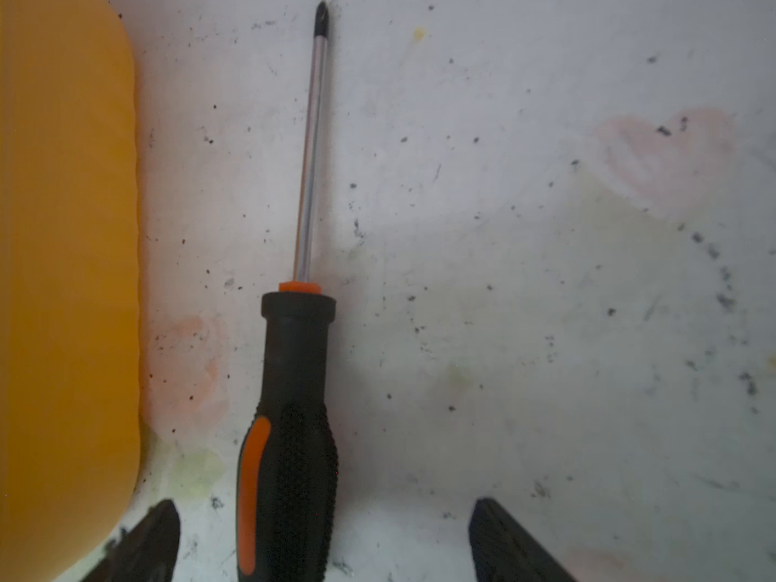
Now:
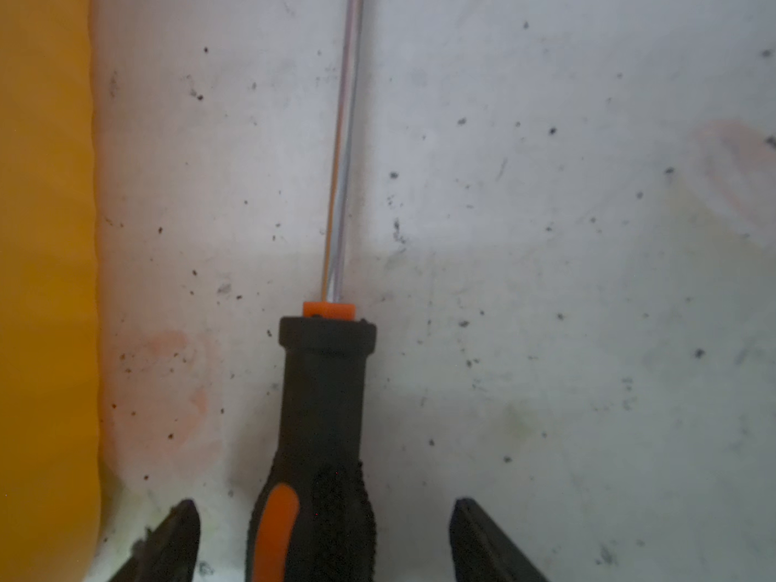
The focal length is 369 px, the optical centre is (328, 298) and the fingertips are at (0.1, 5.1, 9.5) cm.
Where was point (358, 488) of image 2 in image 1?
[320, 423]
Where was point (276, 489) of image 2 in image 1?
[255, 424]
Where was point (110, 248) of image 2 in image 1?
[148, 257]
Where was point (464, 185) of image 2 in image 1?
[408, 189]
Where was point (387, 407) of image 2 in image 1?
[353, 369]
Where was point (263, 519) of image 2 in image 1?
[246, 449]
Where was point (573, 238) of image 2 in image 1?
[497, 223]
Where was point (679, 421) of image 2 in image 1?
[598, 370]
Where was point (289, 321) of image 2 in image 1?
[267, 297]
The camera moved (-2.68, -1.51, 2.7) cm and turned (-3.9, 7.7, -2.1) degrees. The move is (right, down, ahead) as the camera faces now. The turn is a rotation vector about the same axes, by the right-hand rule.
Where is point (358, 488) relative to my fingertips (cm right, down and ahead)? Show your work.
Match in image 1: (320, 423)
Lens distortion: small
With the camera's turn undone = (320, 423) rotated by (3.9, -7.7, 2.1) degrees = (266, 396)
Disparity in x = 266 - 358 = -92 px
Pixels from centre = 266 - 328 = -62 px
Depth = (focal length · move right - pixels from centre · move ahead) / disparity = (369 · (-2.68) - (-62) · 2.7) / (-92) = (-988.92 - (-167.4)) / (-92) = -821.52 / (-92) = 8.9 cm
Right of the camera ≈ 0.7 cm
Down from the camera ≈ 4.3 cm
Offset = (right, down, depth) - fingertips = (0.7, 4.3, 8.9) - (0.1, 5.1, 9.5) = (0.6, -0.8, -0.6) cm
Between the fingers? yes
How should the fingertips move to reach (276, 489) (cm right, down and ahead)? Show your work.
Match in image 1: (255, 424)
Lens distortion: small
With the camera's turn undone = (255, 424) rotated by (3.9, -7.7, 2.1) degrees = (200, 397)
Disparity in y = 397 - 489 = -92 px
Pixels from centre = 397 - 298 = 99 px
Depth = (focal length · move down - pixels from centre · move ahead) / disparity = (369 · (-1.51) - 99 · 2.7) / (-92) = (-557.19 - 267.3) / (-92) = -824.49 / (-92) = 9.0 cm
Right of the camera ≈ -1.3 cm
Down from the camera ≈ 4.3 cm
Offset = (right, down, depth) - fingertips = (-1.3, 4.3, 9.0) - (0.1, 5.1, 9.5) = (-1.4, -0.8, -0.5) cm
Between the fingers? yes
